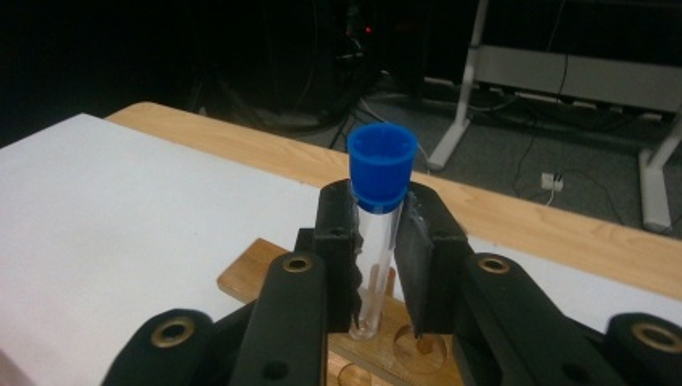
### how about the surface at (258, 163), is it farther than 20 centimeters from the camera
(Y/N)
Y

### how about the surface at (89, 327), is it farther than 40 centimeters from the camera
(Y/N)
N

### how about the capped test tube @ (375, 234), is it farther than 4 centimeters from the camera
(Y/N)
Y

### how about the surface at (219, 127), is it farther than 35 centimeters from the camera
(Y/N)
Y

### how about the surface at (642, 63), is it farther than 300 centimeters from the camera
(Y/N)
N

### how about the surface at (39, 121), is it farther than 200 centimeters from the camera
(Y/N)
N

